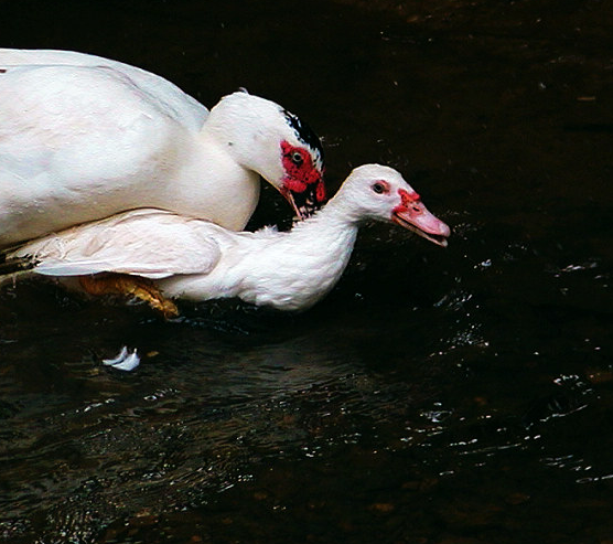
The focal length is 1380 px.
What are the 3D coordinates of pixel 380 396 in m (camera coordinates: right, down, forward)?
(0.21, 0.35, 3.96)

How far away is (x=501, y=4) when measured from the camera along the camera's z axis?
638cm

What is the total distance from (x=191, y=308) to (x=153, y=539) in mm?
1225

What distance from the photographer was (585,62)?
590 centimetres

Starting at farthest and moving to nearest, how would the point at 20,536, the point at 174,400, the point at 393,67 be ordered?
the point at 393,67, the point at 174,400, the point at 20,536

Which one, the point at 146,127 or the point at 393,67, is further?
the point at 393,67

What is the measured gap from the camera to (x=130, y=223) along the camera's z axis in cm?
453

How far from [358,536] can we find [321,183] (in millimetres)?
1610

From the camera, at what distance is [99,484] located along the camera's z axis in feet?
11.7

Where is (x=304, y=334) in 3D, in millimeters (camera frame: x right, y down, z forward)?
(-6, 200, 4409)

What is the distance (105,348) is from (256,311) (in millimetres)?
518

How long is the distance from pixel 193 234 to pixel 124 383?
2.13 feet

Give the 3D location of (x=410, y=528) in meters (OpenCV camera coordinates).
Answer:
(0.25, 0.63, 3.42)

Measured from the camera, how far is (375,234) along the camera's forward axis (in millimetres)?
4952

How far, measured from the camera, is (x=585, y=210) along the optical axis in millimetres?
4854

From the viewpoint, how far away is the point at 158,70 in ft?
19.4

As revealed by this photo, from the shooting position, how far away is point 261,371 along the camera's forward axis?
4152mm

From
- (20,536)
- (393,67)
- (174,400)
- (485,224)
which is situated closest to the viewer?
(20,536)

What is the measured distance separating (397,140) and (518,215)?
0.73 m

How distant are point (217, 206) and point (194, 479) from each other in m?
1.31

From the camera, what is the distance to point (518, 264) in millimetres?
4571

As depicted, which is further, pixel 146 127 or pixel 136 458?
pixel 146 127
